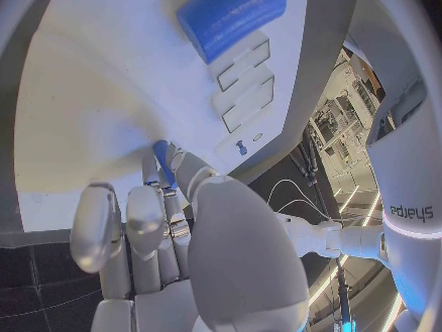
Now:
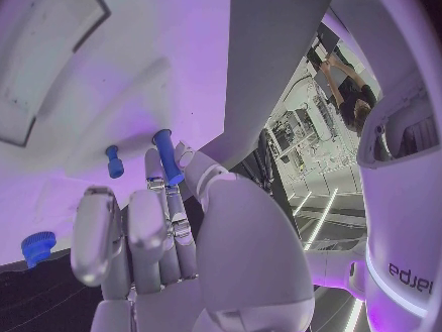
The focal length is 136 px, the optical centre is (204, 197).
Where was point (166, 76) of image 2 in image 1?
[266, 110]
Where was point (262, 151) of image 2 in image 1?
[306, 144]
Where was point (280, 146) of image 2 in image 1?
[323, 138]
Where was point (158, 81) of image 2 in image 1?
[263, 112]
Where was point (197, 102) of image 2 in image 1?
[273, 118]
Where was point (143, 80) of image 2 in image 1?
[259, 112]
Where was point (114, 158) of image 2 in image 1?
[240, 146]
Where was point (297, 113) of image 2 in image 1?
[338, 101]
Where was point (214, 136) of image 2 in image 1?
[276, 135]
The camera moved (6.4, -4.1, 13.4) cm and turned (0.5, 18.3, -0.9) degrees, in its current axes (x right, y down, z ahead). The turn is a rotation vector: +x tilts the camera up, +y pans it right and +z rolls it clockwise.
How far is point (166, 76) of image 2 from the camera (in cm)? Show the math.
Match in image 1: (266, 110)
Lens distortion: too large to triangulate
Estimated depth ≈ 8.1 cm
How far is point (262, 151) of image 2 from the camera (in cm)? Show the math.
Match in image 1: (306, 144)
Lens distortion: too large to triangulate
Estimated depth ≈ 63.0 cm
